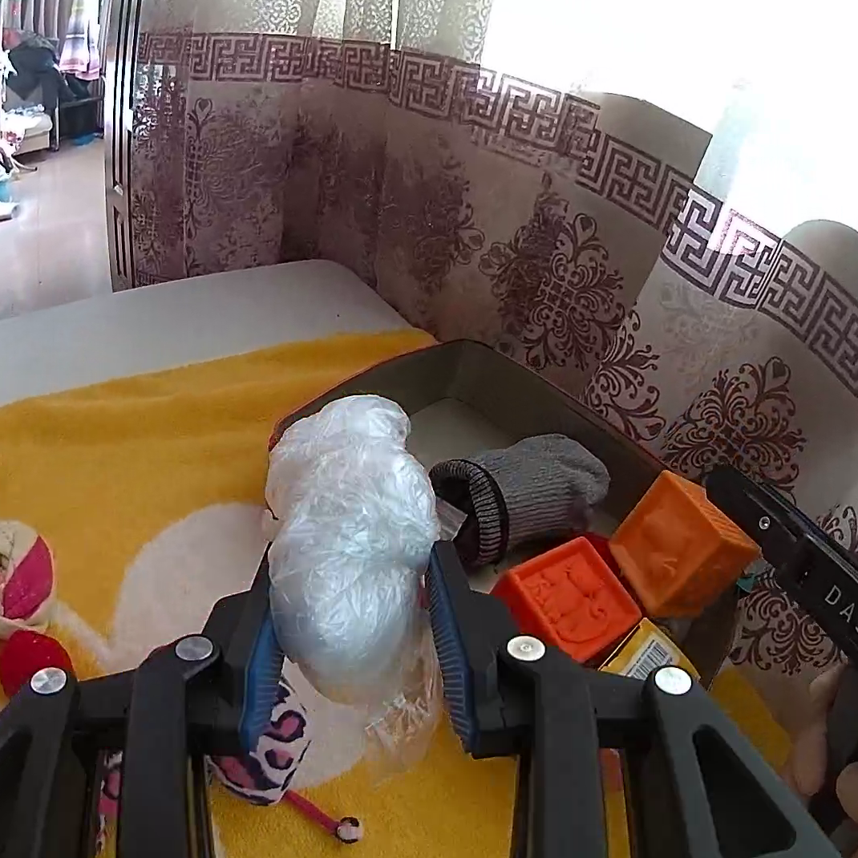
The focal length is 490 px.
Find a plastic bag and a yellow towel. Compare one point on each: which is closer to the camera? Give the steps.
Plastic bag: pixel (346, 491), depth ≈ 11.0 cm
Yellow towel: pixel (142, 476), depth ≈ 27.3 cm
Depths: 11.0 < 27.3
Closer to the camera: plastic bag
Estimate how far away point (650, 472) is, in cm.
27.0
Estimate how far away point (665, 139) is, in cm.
24.9
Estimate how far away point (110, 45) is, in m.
0.903
